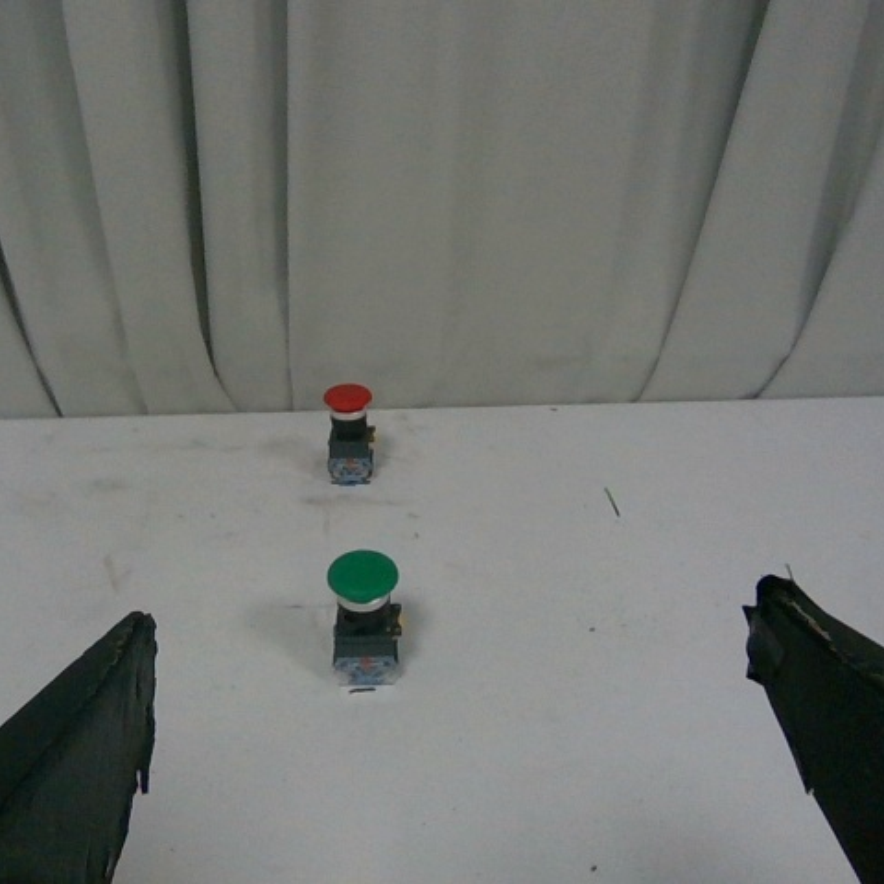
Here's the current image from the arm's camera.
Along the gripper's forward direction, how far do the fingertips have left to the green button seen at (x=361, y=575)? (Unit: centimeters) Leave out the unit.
22.4
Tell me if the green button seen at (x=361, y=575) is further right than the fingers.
no
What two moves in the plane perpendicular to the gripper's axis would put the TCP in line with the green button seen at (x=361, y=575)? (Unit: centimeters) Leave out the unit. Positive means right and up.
(-1.1, -17.9)
